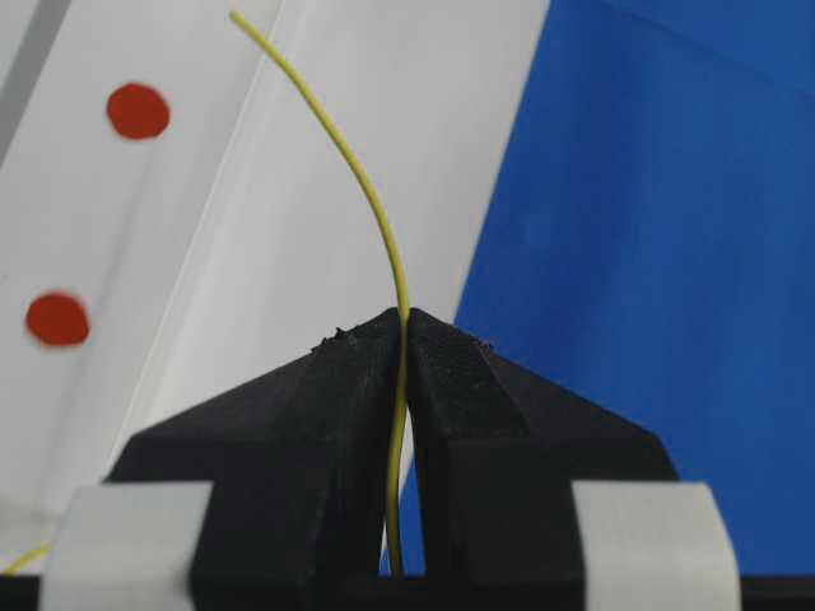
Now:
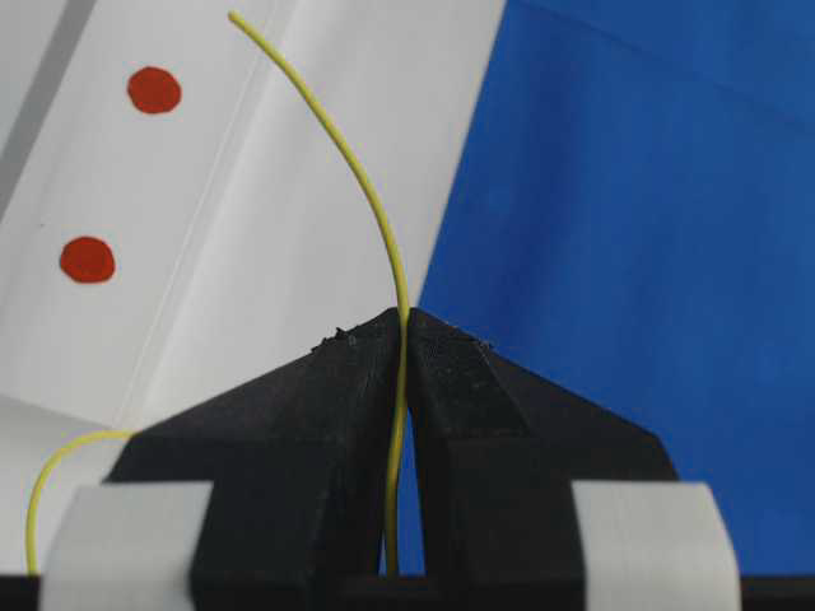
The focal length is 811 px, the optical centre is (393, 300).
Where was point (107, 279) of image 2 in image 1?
[82, 340]
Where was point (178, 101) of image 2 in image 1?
[167, 123]
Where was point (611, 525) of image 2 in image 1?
on the gripper
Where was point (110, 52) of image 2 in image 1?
[83, 69]
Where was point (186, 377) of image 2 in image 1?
hidden
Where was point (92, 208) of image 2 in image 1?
[62, 257]
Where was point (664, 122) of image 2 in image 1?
[734, 137]
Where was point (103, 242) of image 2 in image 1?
[75, 300]
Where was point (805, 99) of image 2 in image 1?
out of view
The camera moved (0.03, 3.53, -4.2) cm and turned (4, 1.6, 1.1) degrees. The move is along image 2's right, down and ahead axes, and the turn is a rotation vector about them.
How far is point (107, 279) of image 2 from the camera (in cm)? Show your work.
In image 1: (82, 340)
Lens distortion: small
Corrected for the turn = (82, 340) rotated by (-4, -1.6, -1.1) degrees = (55, 404)
Disparity in y = 404 - 279 = 125 px
Pixels from centre = 404 - 300 = 104 px
Depth = (focal length · move down - pixels from centre · move ahead) / disparity = (811 · 3.53 - 104 · (-4.2)) / 125 = (2862.83 - (-436.8)) / 125 = 3299.63 / 125 = 26.4 cm
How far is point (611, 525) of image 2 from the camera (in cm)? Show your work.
In image 1: it moves with the camera, so can't triangulate
Depth ≈ 6.7 cm
